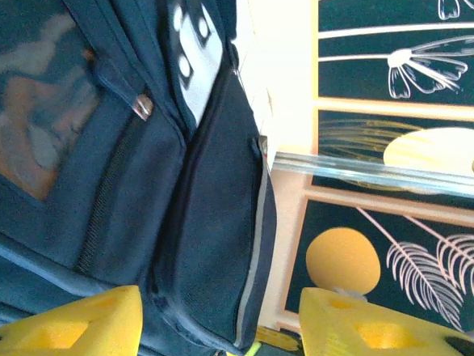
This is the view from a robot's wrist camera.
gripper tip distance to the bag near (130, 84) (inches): 5.2
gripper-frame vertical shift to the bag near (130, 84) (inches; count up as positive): 1.7
